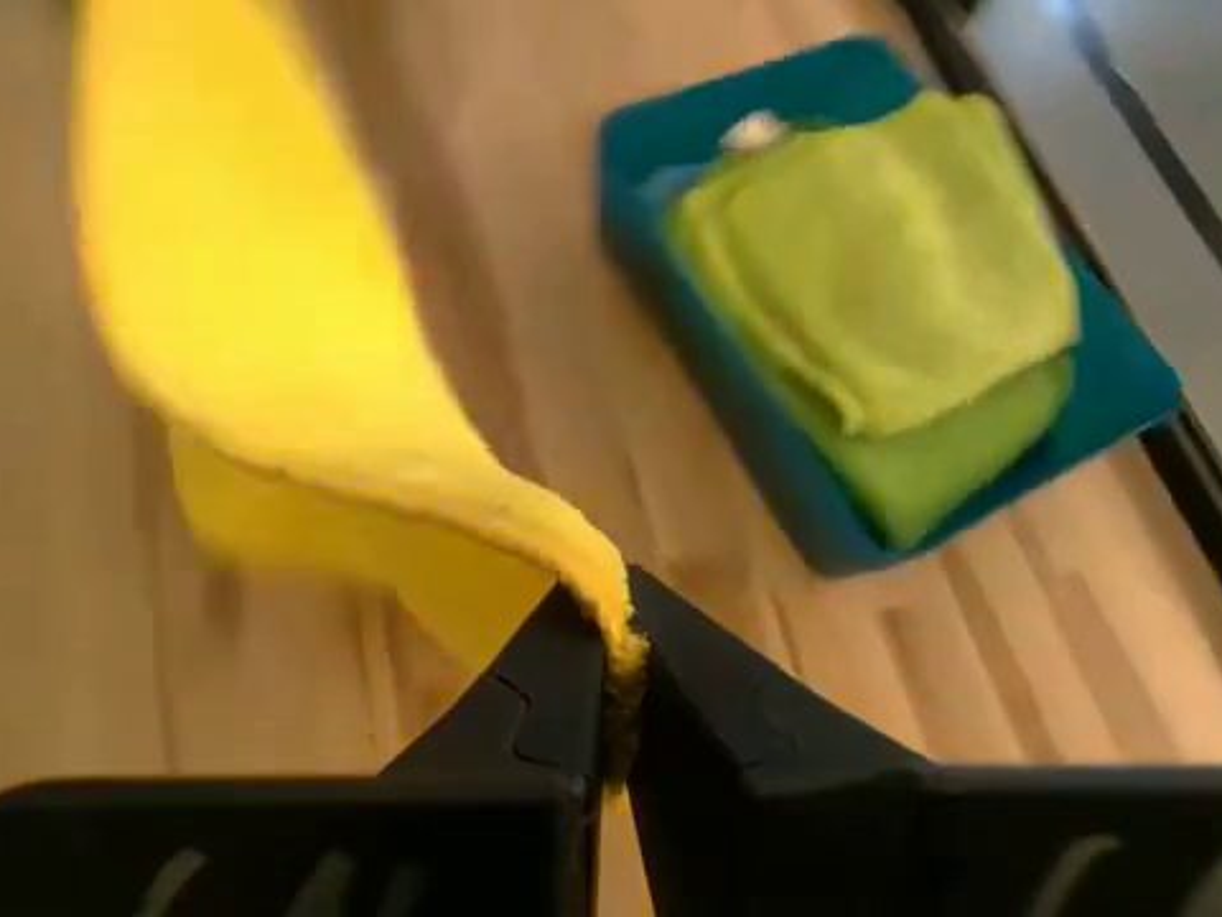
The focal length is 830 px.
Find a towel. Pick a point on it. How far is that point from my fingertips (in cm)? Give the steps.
Where the fingertips would meet: at (618, 603), depth ≈ 10.9 cm
Towel: at (879, 230), depth ≈ 37.8 cm
Ahead = object depth - fingertip depth = 37.8 - 10.9 = 26.9 cm
Right of the fingertips ≈ 14.6 cm
Down from the fingertips ≈ -12.5 cm
Straight-line distance = √(ahead² + right² + down²) = √(26.9² + 14.6² + (-12.5)²) = 33.1 cm
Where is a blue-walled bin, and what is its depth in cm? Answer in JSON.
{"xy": [838, 85], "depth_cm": 43.7}
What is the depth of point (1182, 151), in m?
1.766
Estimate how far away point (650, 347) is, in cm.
42.8
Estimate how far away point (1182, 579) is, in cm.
40.7
